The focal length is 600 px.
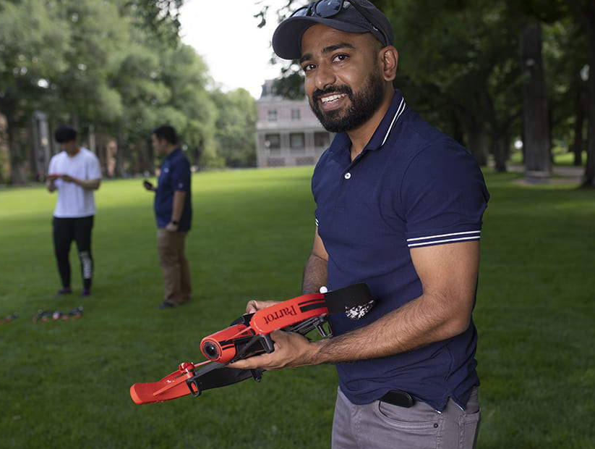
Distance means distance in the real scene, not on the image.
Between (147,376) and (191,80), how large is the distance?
2749 inches

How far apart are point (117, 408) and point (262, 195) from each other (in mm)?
24656

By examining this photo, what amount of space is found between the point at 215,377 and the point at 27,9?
4622cm

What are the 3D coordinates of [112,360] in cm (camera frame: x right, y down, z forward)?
(-184, 135, 599)

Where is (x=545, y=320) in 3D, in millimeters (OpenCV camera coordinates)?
(2733, 1055, 6650)

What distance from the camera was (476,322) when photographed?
6665 millimetres

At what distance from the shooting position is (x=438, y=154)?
1771 mm

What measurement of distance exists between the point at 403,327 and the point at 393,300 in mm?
164

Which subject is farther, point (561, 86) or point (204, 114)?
point (204, 114)

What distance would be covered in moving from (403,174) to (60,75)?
170 feet

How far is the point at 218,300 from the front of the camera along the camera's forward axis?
8.27 metres

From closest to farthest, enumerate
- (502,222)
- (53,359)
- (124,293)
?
(53,359) → (124,293) → (502,222)

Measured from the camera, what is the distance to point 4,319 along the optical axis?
7590 millimetres

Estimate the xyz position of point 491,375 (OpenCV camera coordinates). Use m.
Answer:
(1.66, 1.29, 5.17)

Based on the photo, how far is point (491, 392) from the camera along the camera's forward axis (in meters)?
4.83

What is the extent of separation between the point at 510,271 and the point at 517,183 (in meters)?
20.9

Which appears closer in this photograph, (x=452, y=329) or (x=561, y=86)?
(x=452, y=329)

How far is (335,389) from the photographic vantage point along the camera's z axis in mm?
5142

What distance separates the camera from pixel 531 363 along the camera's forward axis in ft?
17.7

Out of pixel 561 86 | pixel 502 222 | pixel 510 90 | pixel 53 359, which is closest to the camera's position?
pixel 53 359

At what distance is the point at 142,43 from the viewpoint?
61.9 m

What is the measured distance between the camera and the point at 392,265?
1.92 m

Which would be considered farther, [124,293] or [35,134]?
[35,134]
